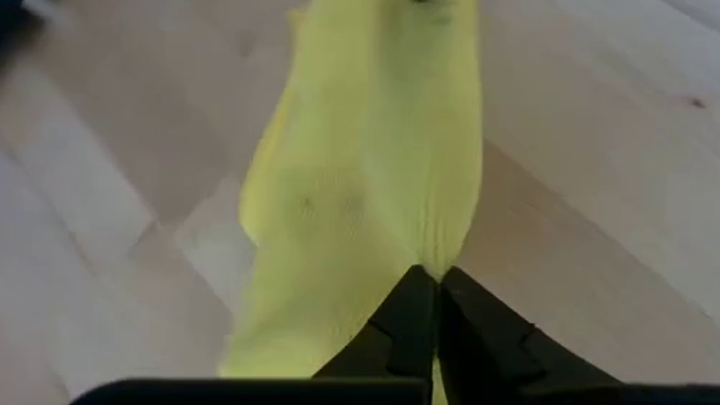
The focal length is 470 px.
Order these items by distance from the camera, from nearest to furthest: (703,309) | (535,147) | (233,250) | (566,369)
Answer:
1. (566,369)
2. (703,309)
3. (535,147)
4. (233,250)

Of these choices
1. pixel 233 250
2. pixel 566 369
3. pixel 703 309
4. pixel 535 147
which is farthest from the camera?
pixel 233 250

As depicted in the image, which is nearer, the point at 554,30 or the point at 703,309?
the point at 703,309

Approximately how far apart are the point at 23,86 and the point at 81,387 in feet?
0.653

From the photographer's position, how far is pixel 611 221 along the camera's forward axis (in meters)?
0.179

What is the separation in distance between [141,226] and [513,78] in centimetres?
20.7

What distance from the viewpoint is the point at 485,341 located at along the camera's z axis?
0.220 feet

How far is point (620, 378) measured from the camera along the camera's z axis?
0.166 metres

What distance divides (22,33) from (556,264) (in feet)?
1.208

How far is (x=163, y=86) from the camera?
277 millimetres

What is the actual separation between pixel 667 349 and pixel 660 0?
0.480ft

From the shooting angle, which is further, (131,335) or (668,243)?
(131,335)

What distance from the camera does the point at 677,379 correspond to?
0.525 feet

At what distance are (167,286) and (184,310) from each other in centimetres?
1.7

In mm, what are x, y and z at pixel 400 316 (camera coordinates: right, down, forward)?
(7, 19, 75)

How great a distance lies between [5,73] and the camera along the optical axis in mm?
328

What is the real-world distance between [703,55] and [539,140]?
0.243 feet

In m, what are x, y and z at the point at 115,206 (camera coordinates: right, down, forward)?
(-0.136, 0.002, 0.270)

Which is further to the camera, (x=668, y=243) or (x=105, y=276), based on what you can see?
(x=105, y=276)

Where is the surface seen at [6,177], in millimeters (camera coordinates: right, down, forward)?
(-220, -16, 306)

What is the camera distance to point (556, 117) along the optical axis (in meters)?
0.196

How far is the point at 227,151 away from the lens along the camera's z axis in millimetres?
252

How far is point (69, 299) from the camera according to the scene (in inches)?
10.46
